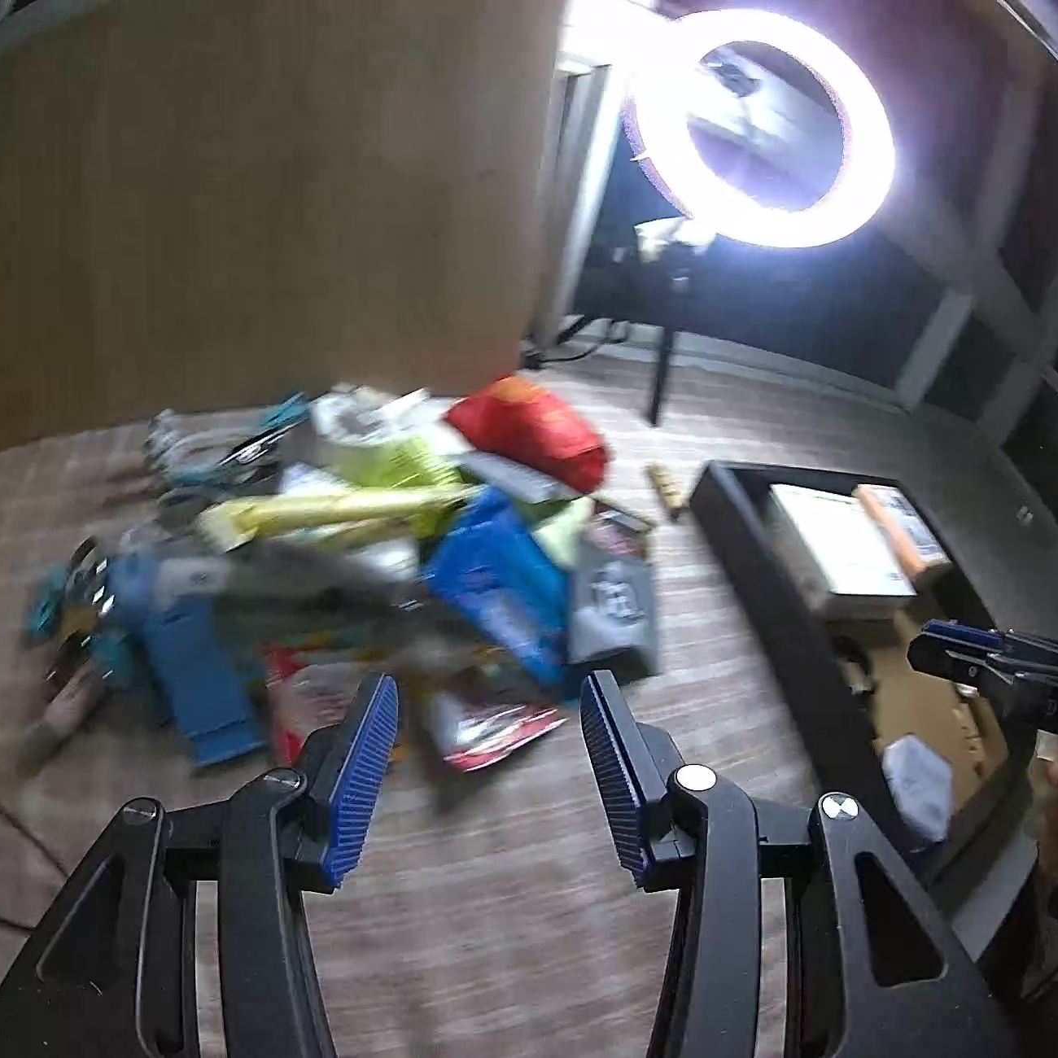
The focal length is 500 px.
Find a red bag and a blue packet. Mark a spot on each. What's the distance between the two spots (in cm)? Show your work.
Red bag: at (532, 431), depth ≈ 34.1 cm
Blue packet: at (500, 578), depth ≈ 24.6 cm
Gap across the image ≈ 10.0 cm
Depth gap = 34.1 − 24.6 = 9.5 cm
Straight-line distance = √(gap across the image² + depth gap²) = √(10.0² + 9.5²) = 13.8 cm
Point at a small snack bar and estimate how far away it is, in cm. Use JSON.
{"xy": [666, 488], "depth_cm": 38.4}
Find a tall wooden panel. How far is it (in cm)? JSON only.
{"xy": [255, 203], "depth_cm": 27.9}
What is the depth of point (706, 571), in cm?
34.5
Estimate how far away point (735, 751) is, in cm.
25.3
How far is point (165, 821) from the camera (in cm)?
6.2
